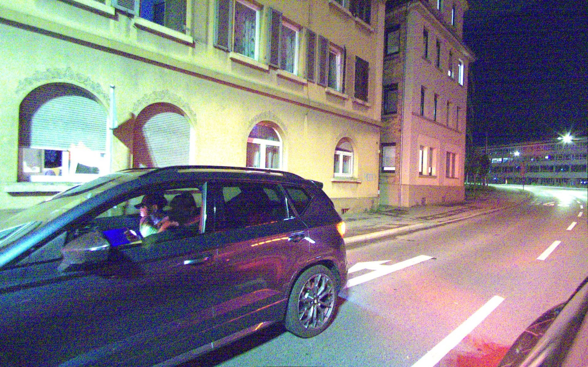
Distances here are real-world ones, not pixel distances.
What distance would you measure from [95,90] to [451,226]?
10.6 meters

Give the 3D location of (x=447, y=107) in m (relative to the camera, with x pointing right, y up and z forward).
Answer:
(9.77, 4.36, 18.91)

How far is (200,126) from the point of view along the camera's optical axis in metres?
7.54

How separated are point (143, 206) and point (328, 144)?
8578 millimetres

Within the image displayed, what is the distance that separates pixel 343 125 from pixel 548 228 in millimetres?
7514

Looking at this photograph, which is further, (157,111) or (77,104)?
(157,111)

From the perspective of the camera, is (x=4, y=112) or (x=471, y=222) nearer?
(x=4, y=112)

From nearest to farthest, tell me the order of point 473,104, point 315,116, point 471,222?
point 315,116, point 471,222, point 473,104

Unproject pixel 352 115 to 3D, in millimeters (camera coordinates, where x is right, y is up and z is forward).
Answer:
(2434, 2424, 11839)

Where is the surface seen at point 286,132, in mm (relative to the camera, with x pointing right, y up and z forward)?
(-116, 1431, 9598)

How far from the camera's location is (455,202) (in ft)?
61.2

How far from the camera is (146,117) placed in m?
6.85

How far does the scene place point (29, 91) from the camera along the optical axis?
5.29 m

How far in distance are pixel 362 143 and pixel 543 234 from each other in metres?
6.46

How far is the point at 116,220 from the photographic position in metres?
3.17

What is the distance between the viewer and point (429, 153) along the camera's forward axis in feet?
56.6

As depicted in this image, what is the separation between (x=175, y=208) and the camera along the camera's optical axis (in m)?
2.55

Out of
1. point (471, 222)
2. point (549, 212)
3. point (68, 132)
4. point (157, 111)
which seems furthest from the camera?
point (549, 212)

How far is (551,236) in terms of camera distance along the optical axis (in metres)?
8.40

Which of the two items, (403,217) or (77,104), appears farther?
(403,217)

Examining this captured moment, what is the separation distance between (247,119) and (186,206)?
629 centimetres

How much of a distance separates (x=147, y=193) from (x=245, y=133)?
6524mm

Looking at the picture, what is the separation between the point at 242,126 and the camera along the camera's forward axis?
8.43 meters
